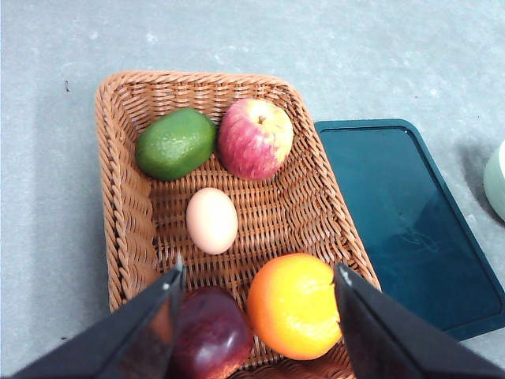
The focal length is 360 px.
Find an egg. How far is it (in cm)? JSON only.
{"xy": [211, 212], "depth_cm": 30.0}
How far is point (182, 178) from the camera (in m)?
0.350
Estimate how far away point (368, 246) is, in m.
0.382
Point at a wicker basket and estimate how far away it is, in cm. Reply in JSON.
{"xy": [293, 211], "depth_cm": 35.7}
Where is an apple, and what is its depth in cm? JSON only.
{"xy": [255, 138], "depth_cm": 31.5}
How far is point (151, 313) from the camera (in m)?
0.093
